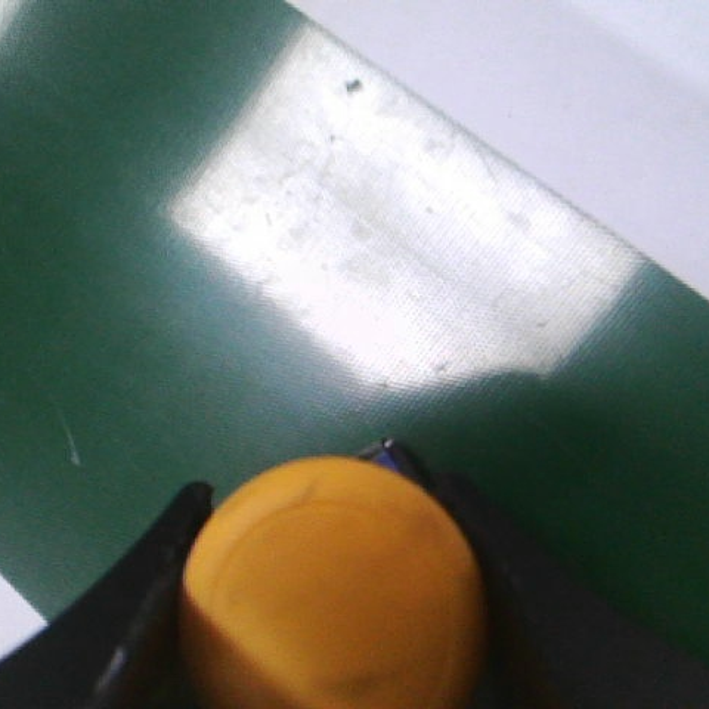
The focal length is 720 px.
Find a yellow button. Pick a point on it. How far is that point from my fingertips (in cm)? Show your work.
Where the fingertips would meet: at (332, 535), depth: about 11.7 cm
Yellow button: at (334, 591), depth: about 8.3 cm
Ahead = object depth - fingertip depth = 8.3 - 11.7 = -3.4 cm
Right of the fingertips: about 0.0 cm
Down from the fingertips: about -0.3 cm
Total distance = sqrt(ahead^2 + right^2 + down^2) = sqrt((-3.4)^2 + 0.0^2 + (-0.3)^2) = 3.4 cm
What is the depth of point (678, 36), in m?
0.224
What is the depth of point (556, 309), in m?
0.153
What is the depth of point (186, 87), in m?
0.170
